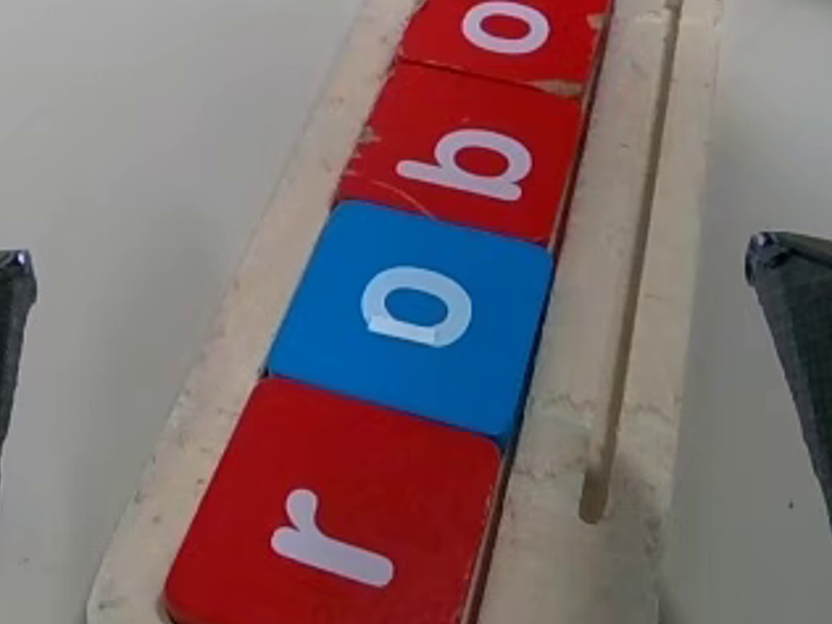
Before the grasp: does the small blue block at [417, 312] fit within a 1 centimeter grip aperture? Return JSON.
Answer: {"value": false}
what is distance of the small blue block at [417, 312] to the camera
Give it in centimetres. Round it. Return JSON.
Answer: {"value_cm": 13}
